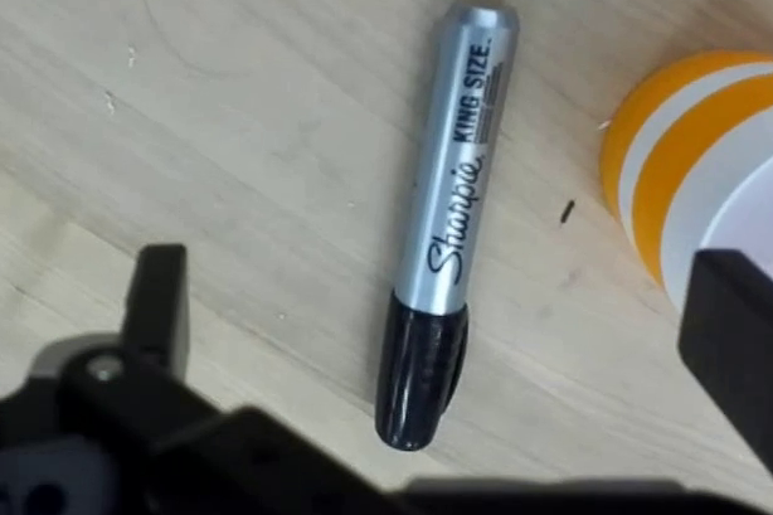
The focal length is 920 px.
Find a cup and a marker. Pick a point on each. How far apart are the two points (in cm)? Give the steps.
Cup: at (767, 161), depth ≈ 19.2 cm
Marker: at (426, 329), depth ≈ 27.9 cm
Gap in the image plane ≈ 7.4 cm
Depth gap = 27.9 − 19.2 = 8.7 cm
Straight-line distance = √(gap in the image plane² + depth gap²) = √(7.4² + 8.7²) = 11.4 cm
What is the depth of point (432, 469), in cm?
31.5
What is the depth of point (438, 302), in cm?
27.3
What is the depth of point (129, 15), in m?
0.270
